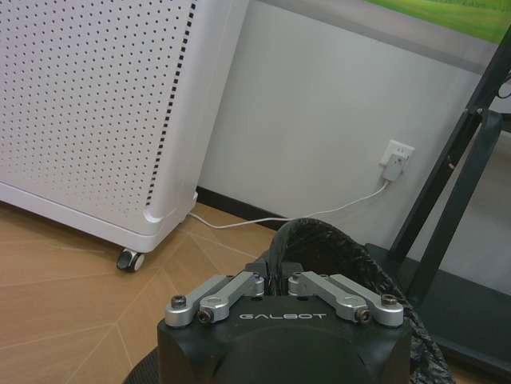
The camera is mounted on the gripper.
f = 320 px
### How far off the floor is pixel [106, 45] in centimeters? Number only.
44.1

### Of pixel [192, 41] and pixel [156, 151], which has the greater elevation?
pixel [192, 41]

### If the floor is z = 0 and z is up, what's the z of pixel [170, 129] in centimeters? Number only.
33.5

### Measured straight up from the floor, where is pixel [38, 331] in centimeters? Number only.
0.0

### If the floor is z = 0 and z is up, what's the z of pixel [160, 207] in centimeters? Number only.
16.6

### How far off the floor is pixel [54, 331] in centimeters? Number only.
0.0

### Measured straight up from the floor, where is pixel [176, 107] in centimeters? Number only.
37.8

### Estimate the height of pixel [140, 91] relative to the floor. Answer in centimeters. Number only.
38.5

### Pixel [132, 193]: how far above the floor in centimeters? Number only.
18.6

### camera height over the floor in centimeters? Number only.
47.0

